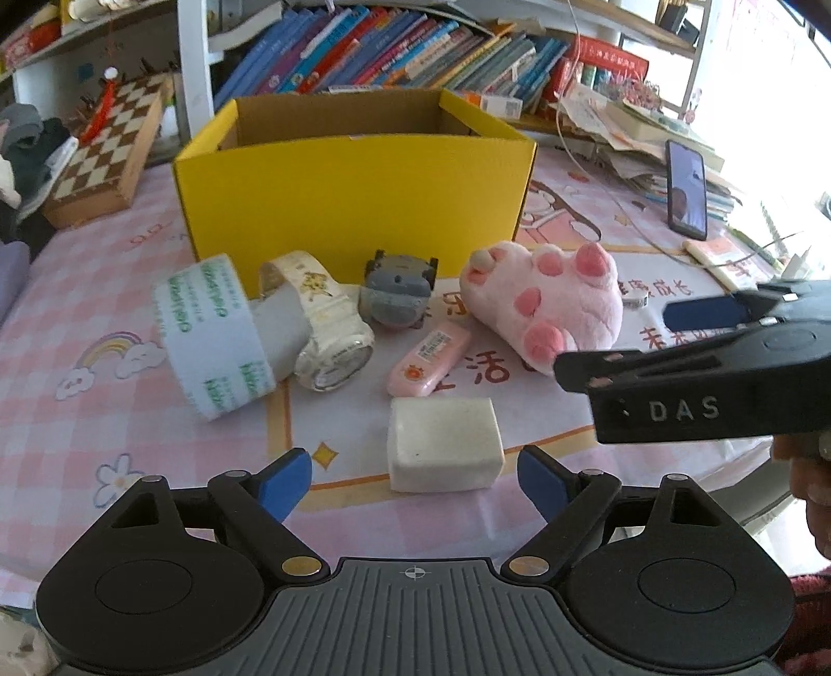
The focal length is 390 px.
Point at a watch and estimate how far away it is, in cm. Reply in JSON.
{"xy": [325, 324], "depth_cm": 18.6}
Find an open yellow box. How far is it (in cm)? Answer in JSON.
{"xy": [353, 203], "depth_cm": 23.7}
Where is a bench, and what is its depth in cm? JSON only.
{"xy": [93, 290], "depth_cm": 27.1}
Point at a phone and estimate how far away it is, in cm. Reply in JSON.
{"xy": [686, 189], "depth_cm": 44.9}
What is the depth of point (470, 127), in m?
0.315
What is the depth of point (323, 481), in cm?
19.0
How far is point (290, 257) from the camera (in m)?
0.202
